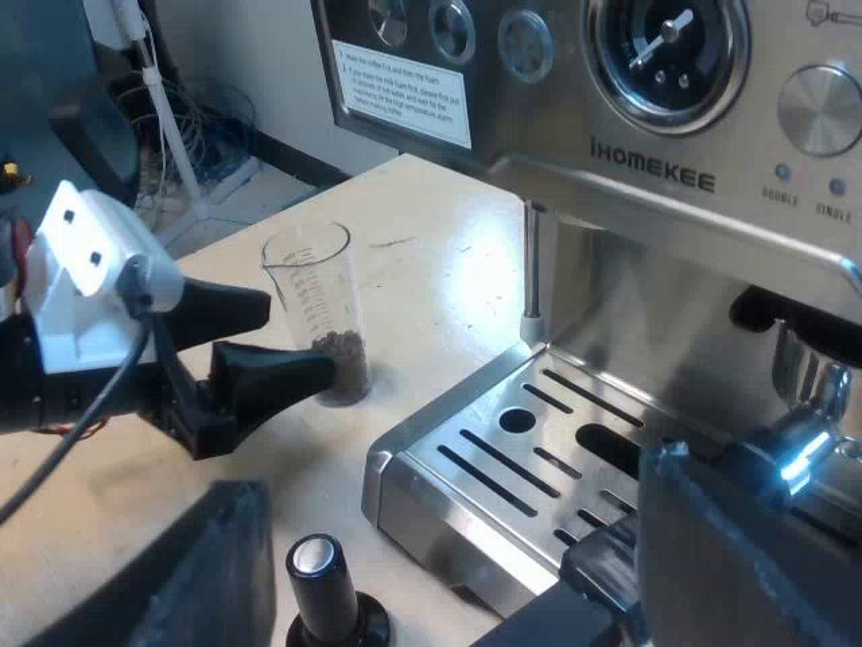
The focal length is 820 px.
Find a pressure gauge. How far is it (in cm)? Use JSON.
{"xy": [668, 59], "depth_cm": 19.7}
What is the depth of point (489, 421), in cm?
42.8
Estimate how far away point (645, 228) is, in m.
0.227
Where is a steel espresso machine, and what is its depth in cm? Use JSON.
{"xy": [660, 401], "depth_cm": 42.2}
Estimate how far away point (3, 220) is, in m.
0.367
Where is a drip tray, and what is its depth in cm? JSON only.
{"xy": [513, 465], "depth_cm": 40.1}
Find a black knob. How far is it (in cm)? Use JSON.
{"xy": [340, 616], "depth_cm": 36.6}
